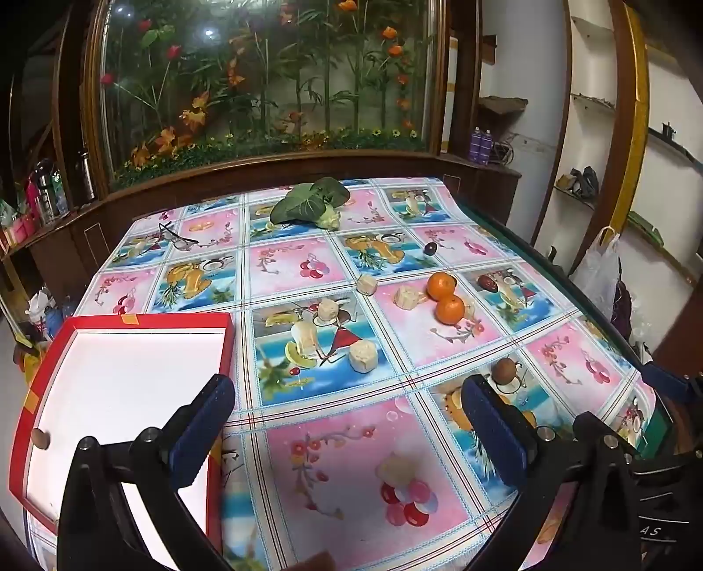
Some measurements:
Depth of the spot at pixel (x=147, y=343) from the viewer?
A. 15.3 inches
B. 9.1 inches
B.
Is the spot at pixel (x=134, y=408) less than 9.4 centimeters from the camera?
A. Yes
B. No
B.
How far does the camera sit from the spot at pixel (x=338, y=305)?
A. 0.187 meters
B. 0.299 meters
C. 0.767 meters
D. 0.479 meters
B.
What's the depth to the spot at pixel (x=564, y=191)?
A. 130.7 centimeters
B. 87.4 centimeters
B.
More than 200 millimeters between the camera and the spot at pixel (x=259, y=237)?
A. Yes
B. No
A.
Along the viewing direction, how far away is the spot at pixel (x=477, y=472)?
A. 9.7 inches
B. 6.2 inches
B.
